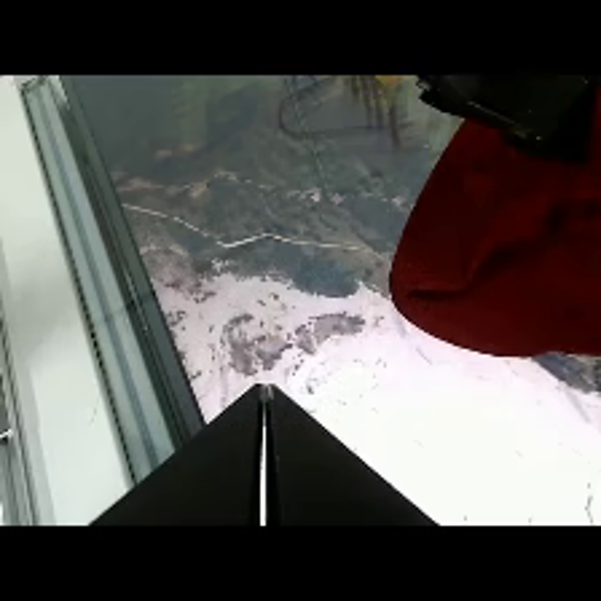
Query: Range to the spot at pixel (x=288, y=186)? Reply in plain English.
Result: The distance between the lens and the spot at pixel (x=288, y=186) is 63.0 cm.
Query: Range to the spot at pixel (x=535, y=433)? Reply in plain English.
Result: The distance between the lens and the spot at pixel (x=535, y=433) is 41.3 cm.
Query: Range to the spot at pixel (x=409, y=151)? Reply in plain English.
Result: The distance between the lens and the spot at pixel (x=409, y=151) is 59.9 cm.
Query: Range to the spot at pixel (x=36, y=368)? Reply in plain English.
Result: The distance between the lens and the spot at pixel (x=36, y=368) is 58.6 cm.
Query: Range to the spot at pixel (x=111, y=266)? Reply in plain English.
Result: The distance between the lens and the spot at pixel (x=111, y=266) is 64.2 cm.
